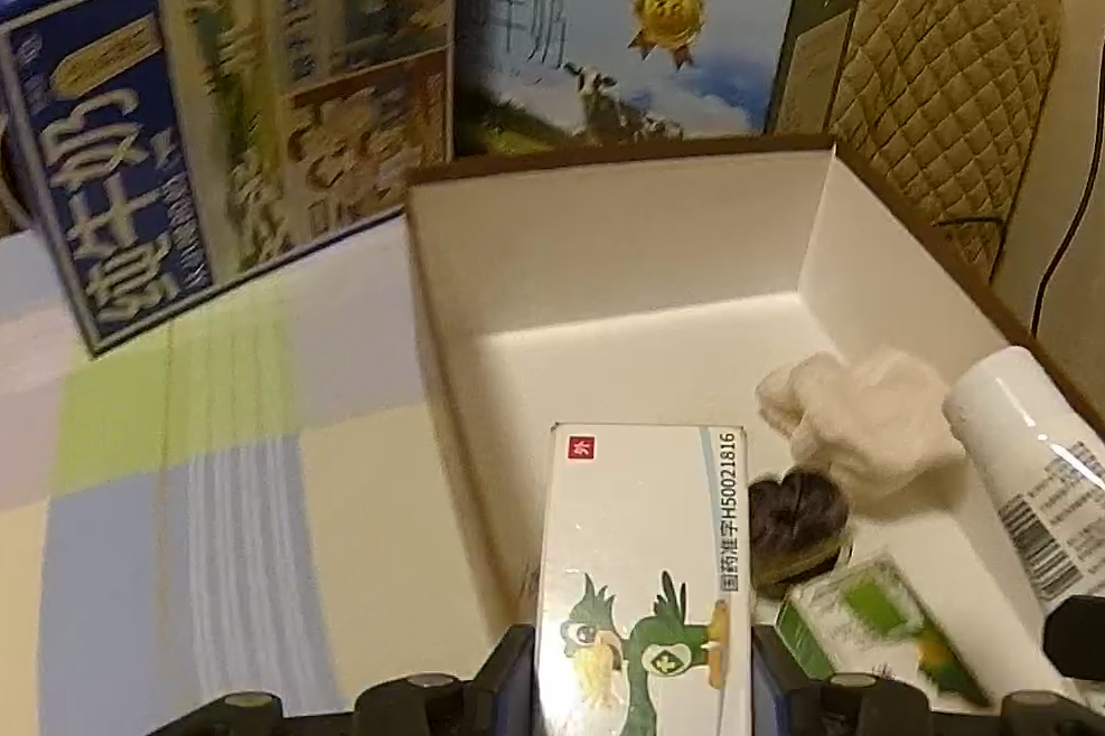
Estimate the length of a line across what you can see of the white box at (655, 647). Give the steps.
Actual span ≈ 3.6 cm
Edge pixels: (536, 646), (747, 649)
Apparent span = √((747 − 536)² + (649 − 646)²) = 211 px
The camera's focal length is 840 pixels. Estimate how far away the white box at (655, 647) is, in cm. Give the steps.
Distance = focal length × actual span / apparent span = 840 × 3.6 / 211 = 14.3 cm
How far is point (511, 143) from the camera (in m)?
0.56
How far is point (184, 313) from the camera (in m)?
0.46
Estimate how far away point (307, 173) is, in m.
0.47
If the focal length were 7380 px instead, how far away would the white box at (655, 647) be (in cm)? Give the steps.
Distance = focal length × actual span / apparent span = 7380 × 3.6 / 211 = 125.9 cm
